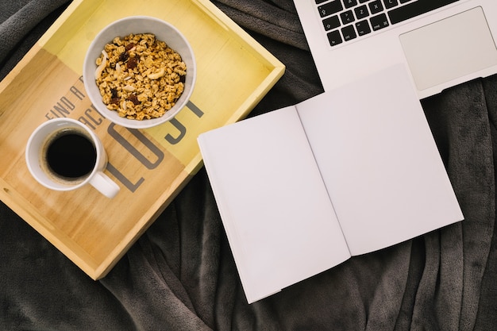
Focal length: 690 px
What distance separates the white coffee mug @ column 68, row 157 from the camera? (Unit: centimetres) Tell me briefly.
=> 82.4 cm, roughly.
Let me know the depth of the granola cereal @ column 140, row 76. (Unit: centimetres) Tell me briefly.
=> The depth is 82.1 cm.
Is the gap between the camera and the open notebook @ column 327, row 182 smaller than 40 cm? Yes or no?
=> No
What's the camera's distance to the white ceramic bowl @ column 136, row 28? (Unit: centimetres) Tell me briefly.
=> 81.3 cm or so.
